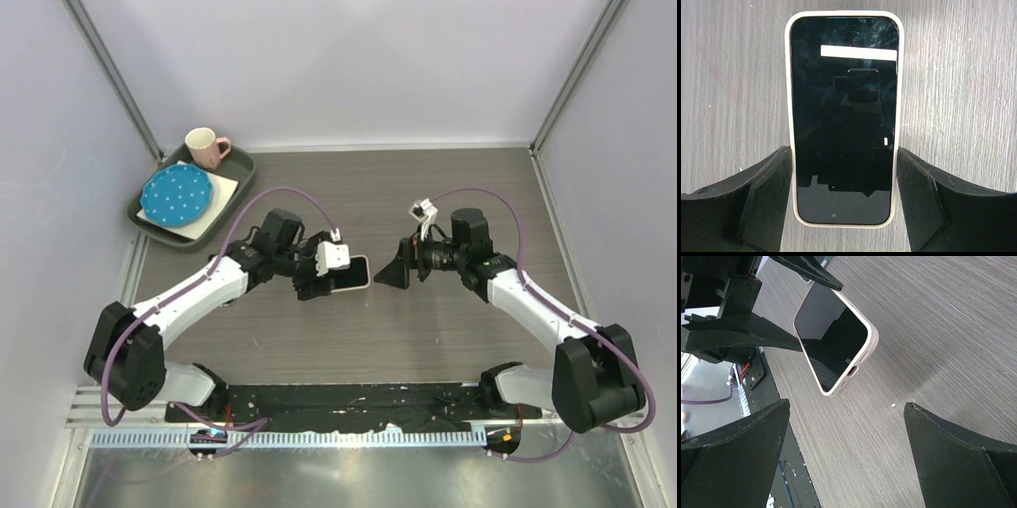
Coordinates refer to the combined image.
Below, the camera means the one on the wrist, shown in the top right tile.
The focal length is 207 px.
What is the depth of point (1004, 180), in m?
0.233
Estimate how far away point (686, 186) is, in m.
0.306
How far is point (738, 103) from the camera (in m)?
0.288
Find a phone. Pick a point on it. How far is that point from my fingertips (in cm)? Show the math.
Where the fingertips would meet: at (844, 152), depth: about 14.9 cm
Phone: at (844, 121), depth: about 13.6 cm
Forward = object depth - fingertip depth = 13.6 - 14.9 = -1.3 cm
Right of the fingertips: about 0.0 cm
Down from the fingertips: about -2.2 cm
Total distance = sqrt(forward^2 + right^2 + down^2) = sqrt((-1.3)^2 + 0.0^2 + (-2.2)^2) = 2.6 cm
